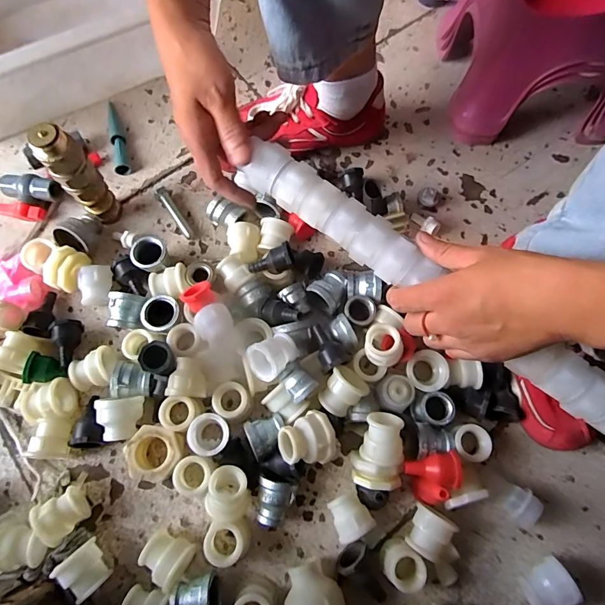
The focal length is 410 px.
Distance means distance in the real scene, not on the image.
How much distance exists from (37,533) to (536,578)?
1.544 ft

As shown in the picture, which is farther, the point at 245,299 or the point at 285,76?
the point at 245,299

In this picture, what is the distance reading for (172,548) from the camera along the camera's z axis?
0.379 metres

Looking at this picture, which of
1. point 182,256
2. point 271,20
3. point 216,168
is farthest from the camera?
point 182,256

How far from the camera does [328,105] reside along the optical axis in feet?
1.524

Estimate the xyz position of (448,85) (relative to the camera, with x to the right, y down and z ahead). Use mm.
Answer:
(220, -328, 607)

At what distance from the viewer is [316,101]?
1.546ft

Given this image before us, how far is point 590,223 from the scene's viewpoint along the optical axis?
1.020 feet

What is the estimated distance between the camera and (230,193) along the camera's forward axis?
1.190ft

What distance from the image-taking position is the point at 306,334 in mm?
435

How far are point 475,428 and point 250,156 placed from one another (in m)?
0.339

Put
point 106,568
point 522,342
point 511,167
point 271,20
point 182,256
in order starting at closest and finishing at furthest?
1. point 522,342
2. point 271,20
3. point 106,568
4. point 182,256
5. point 511,167

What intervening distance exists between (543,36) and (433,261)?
0.337 m

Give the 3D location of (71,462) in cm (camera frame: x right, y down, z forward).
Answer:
(-24.5, 17.0, 43.2)

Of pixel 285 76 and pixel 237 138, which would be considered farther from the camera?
pixel 285 76

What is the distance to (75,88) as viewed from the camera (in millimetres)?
538

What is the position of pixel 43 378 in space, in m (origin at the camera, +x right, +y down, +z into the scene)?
(-0.277, 0.081, 0.434)

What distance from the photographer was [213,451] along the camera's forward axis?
15.83 inches

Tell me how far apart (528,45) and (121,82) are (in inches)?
20.70

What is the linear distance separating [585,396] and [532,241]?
126 millimetres

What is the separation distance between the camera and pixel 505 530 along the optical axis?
1.361ft

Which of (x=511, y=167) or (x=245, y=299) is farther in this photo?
(x=511, y=167)

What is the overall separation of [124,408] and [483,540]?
38.8 centimetres
